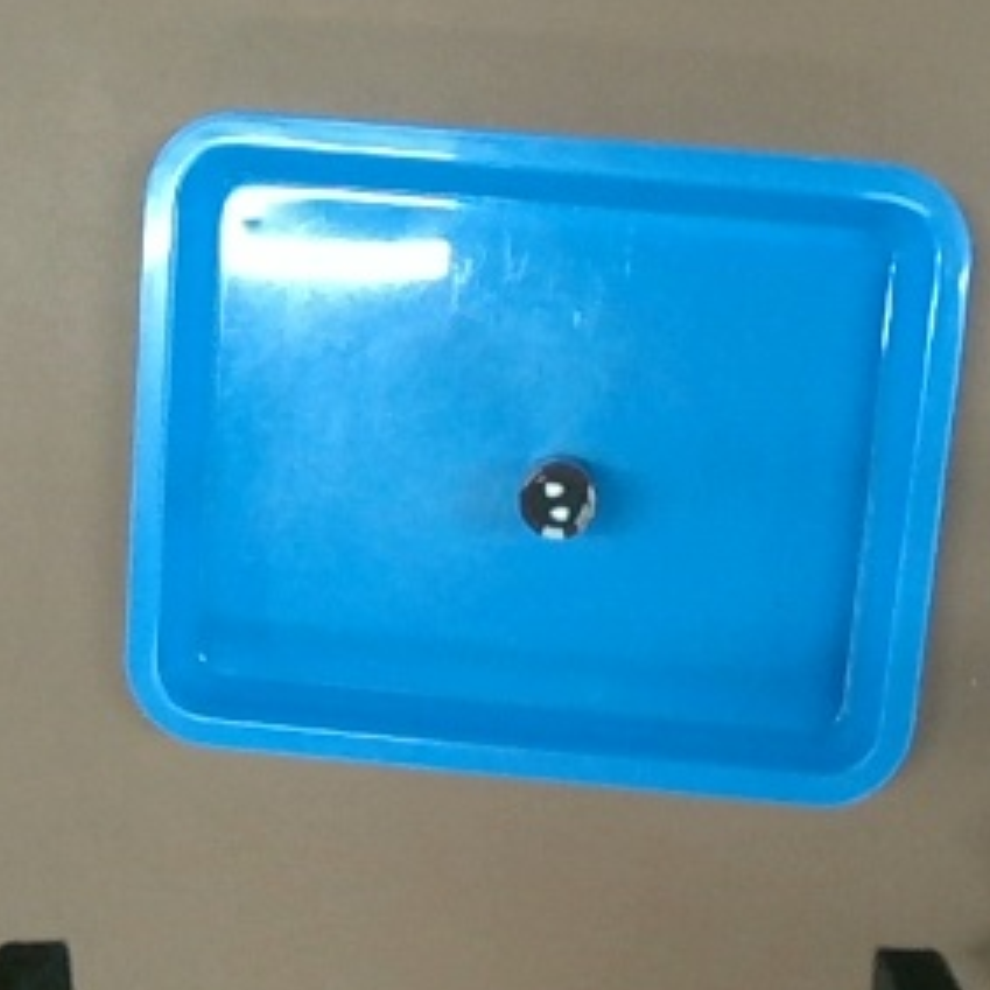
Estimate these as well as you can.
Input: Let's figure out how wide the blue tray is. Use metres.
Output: 0.334 metres
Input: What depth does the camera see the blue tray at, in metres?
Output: 0.578 metres
